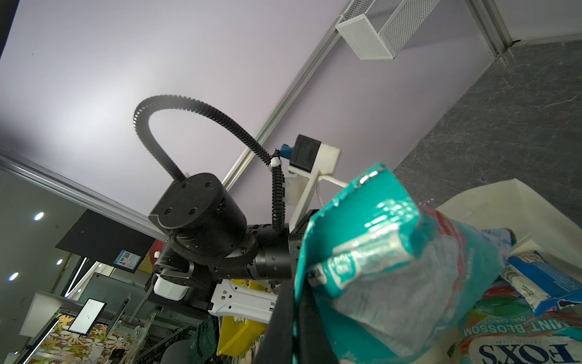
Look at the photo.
Measured from the camera, the surface at (151, 38) sits behind the surface at (326, 173) by 11 inches.
The camera sees the surface at (201, 234) at a depth of 7 inches.
The surface at (133, 243) appears at a camera distance of 29 inches.
The surface at (250, 55) sits 20 inches from the camera.
